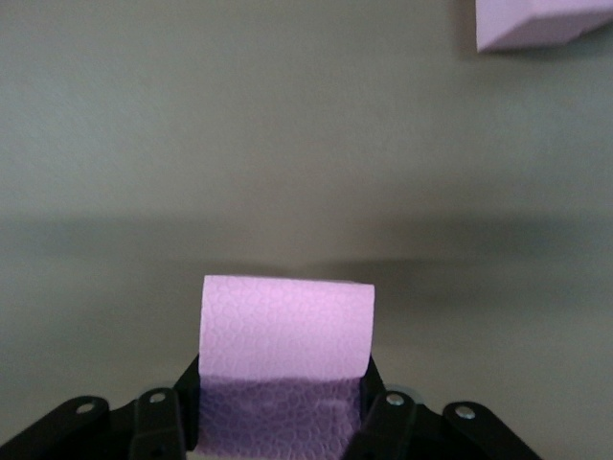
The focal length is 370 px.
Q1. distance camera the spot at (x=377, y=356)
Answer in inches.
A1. 11.0 in

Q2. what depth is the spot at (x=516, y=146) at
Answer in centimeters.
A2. 26.0 cm

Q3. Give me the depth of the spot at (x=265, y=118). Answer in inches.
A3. 9.8 in

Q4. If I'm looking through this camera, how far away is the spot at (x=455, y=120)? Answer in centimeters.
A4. 25.5 cm

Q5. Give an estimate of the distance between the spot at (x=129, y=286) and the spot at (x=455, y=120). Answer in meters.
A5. 0.257 m

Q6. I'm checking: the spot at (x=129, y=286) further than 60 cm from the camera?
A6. no

